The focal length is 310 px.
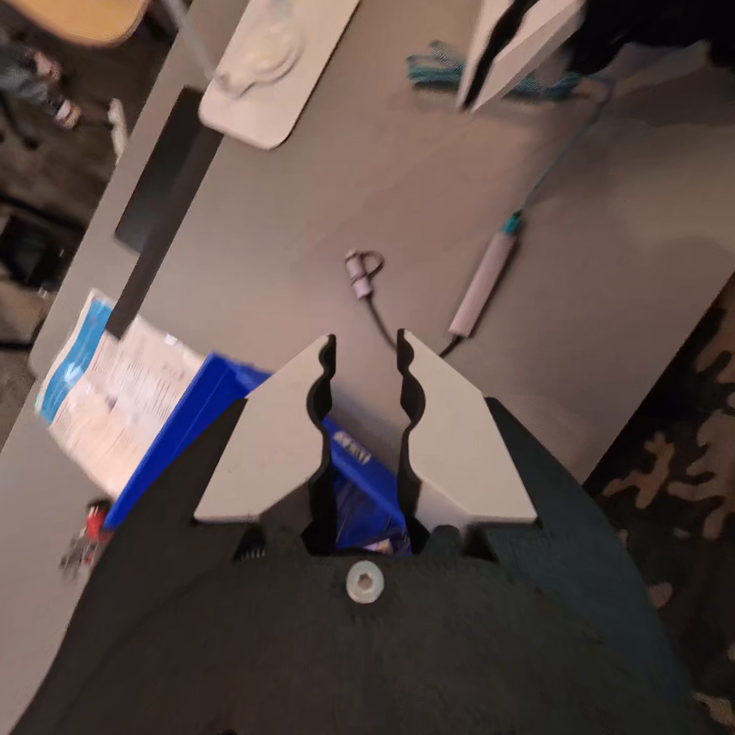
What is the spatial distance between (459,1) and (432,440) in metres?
0.50

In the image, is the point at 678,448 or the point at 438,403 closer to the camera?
the point at 438,403

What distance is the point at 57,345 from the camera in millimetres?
505

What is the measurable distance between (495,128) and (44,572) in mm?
881

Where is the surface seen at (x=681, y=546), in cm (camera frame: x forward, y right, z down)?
(25.6, 26.1, 14.9)

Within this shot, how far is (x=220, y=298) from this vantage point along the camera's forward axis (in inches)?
16.05

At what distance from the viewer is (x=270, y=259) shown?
0.39m

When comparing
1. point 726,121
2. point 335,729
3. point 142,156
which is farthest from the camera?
point 142,156

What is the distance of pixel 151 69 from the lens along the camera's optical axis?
1.53 meters

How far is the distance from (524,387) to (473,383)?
46mm

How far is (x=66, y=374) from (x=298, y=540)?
0.62 m

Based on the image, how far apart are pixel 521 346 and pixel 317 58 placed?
428 millimetres

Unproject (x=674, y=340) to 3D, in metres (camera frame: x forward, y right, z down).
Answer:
(0.256, 0.255, -0.022)

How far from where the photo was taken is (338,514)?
33.2 centimetres

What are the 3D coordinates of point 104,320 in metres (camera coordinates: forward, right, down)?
(0.474, -0.404, -0.072)

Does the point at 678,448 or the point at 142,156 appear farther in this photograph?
the point at 142,156

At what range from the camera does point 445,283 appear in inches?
12.54

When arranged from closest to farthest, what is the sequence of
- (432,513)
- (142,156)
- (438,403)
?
(432,513)
(438,403)
(142,156)

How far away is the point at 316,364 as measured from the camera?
0.11 m

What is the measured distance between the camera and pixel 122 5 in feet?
0.84

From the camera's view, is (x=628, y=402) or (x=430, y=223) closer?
(x=628, y=402)

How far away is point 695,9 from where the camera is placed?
0.19 metres

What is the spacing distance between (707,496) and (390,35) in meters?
0.56
